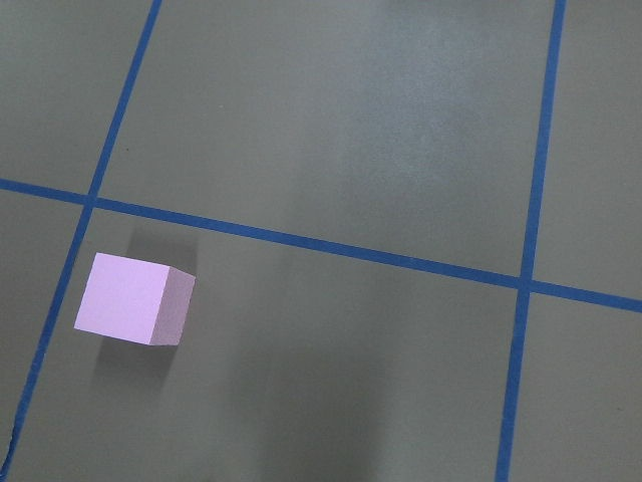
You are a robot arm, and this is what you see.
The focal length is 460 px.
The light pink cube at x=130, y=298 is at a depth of 35.4 centimeters.
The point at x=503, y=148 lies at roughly 41.6 centimeters from the camera.
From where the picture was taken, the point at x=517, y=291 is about 38.8 centimeters away.
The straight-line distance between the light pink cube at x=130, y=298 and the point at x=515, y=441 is 31.9 centimeters.
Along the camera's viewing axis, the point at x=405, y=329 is 38.9 centimeters out.
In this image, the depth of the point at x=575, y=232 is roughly 39.5 centimeters.
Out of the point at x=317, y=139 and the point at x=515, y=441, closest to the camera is the point at x=515, y=441.
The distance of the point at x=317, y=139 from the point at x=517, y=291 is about 22.2 centimeters.
